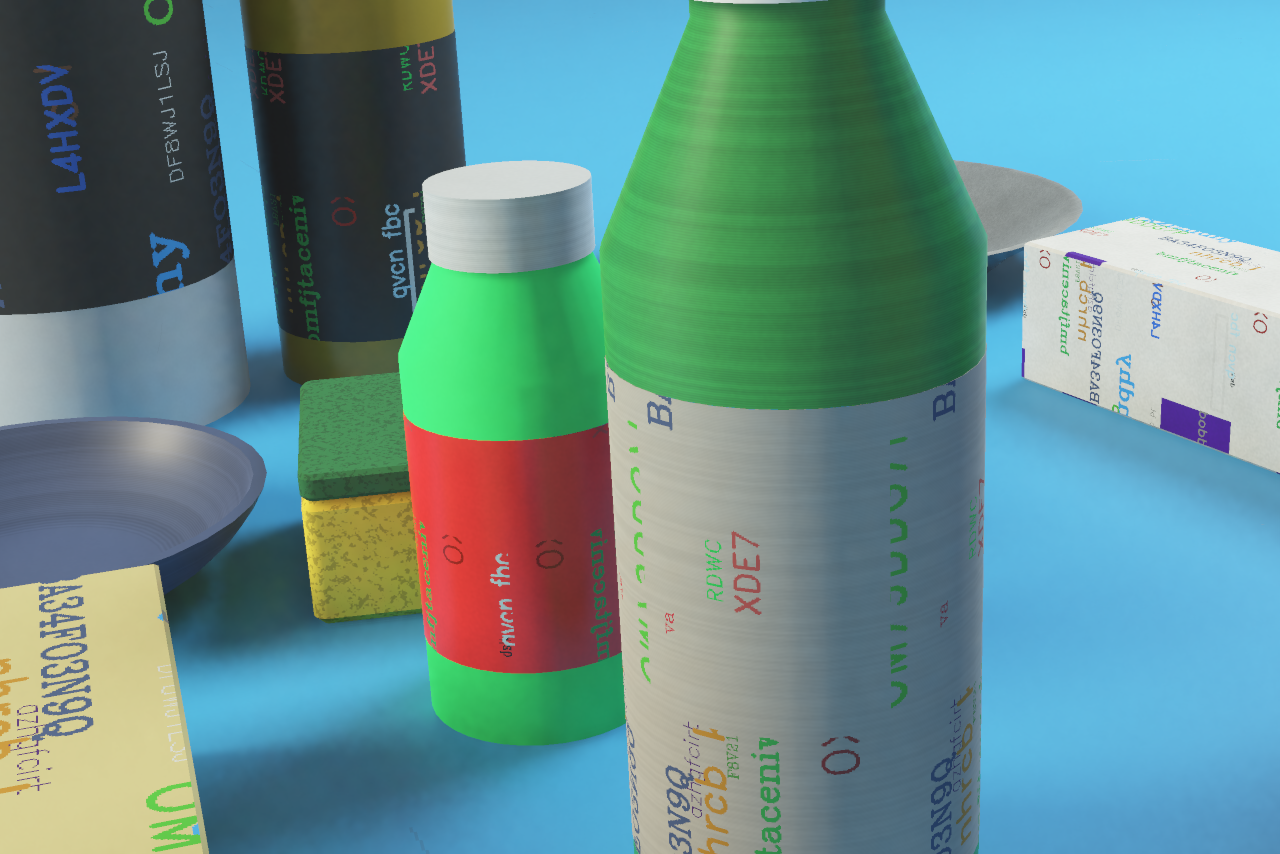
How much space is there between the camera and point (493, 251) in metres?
0.328

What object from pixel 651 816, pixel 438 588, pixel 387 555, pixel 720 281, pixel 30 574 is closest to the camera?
pixel 720 281

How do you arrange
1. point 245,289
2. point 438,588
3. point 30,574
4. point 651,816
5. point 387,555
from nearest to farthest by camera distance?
point 651,816 < point 438,588 < point 387,555 < point 30,574 < point 245,289

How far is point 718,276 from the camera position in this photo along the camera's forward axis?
243 millimetres

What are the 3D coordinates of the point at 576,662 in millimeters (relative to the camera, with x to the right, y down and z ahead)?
(-12, 43, 349)

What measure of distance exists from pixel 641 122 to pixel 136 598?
599 millimetres

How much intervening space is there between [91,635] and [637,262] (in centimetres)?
12.4

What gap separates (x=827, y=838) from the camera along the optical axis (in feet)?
0.878

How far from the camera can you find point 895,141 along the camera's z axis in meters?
0.245

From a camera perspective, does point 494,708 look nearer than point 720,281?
No

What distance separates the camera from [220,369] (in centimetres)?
53.2

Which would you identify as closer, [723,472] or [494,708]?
[723,472]

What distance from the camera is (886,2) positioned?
4.008 ft

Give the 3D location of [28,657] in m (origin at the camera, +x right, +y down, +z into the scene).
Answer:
(-0.099, 0.037, 0.309)

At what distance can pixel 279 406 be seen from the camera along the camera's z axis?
0.541 meters

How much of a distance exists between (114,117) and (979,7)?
31.31 inches

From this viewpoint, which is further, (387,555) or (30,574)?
(30,574)

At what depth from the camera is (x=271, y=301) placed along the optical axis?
642 millimetres

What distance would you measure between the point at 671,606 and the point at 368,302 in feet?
0.963

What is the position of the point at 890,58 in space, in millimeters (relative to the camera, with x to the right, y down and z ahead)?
(33, -48, 248)

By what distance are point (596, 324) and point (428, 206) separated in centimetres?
3.6

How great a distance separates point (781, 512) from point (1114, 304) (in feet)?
0.876

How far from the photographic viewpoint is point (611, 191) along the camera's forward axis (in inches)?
30.23
